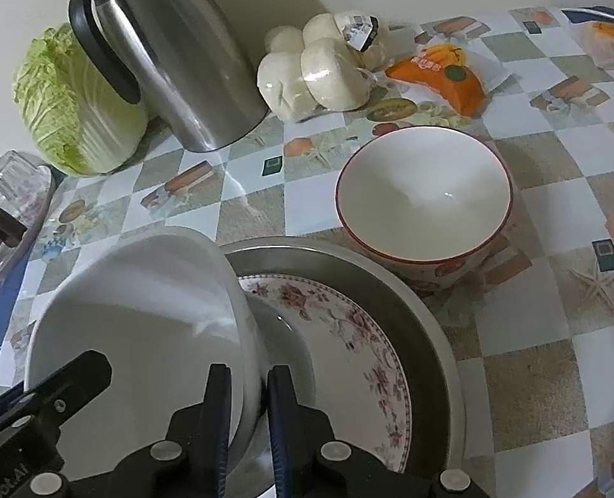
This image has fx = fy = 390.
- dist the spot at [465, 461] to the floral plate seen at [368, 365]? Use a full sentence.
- The distance separating the spot at [465, 461] and the floral plate seen at [368, 365] is roughly 86 mm.
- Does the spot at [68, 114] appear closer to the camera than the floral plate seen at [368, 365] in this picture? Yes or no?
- no
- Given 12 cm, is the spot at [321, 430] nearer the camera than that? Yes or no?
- yes
